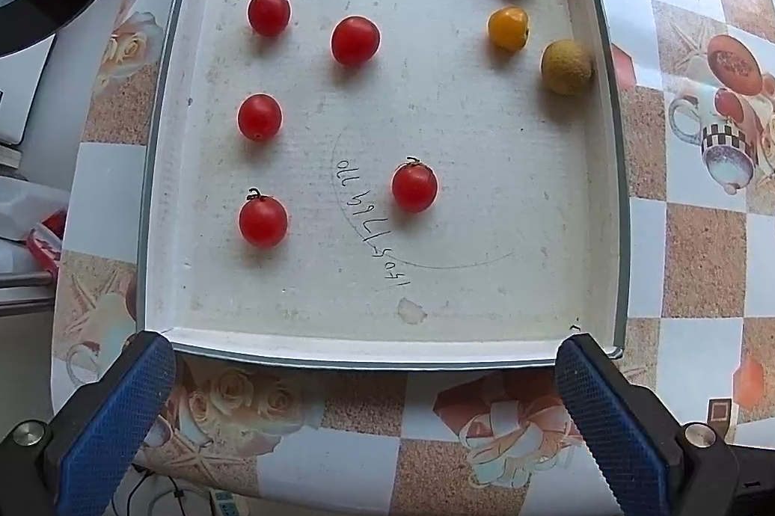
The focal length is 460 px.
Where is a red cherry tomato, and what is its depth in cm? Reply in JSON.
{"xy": [357, 37], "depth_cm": 20.5}
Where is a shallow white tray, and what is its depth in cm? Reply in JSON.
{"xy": [518, 257], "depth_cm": 20.7}
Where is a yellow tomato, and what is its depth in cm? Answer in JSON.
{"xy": [506, 24], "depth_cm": 20.5}
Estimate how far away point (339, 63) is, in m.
0.222
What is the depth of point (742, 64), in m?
0.218
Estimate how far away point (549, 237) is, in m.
0.208
